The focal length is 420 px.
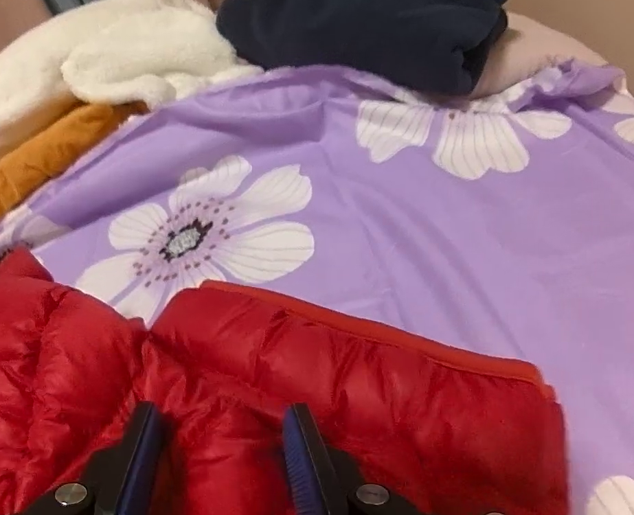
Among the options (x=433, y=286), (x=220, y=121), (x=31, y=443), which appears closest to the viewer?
(x=31, y=443)

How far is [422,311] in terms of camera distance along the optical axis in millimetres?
238

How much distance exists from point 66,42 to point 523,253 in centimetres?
55.8

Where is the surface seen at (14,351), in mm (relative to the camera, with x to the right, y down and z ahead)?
(-97, 29, 109)

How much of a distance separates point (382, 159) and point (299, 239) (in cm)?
11.9

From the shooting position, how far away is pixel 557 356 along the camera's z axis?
19.5 centimetres

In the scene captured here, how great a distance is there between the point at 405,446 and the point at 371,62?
37.0cm

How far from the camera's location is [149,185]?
0.436 meters

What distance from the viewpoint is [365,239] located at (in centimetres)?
29.9

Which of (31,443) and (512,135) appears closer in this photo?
(31,443)

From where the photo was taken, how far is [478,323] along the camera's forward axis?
0.222 meters

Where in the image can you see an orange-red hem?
(367, 324)

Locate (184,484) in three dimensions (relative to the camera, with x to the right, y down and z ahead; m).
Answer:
(-0.032, 0.058, 0.093)

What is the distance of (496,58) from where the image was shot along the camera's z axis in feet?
1.304

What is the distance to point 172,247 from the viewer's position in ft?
1.181

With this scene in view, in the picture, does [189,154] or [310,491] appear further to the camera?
[189,154]

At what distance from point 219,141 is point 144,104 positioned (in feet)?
0.330

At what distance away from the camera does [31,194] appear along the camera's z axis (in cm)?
43.5
